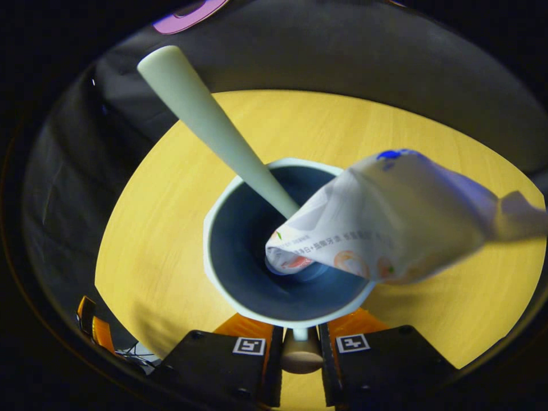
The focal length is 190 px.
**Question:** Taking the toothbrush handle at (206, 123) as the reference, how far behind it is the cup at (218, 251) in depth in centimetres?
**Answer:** I'd say 3.5 cm.

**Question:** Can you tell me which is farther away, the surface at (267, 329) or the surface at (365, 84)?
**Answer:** The surface at (365, 84) is further away.

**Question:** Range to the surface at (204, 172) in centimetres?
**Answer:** 30.5 cm.

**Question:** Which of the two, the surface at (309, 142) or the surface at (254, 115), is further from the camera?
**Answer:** The surface at (254, 115) lies farther out.

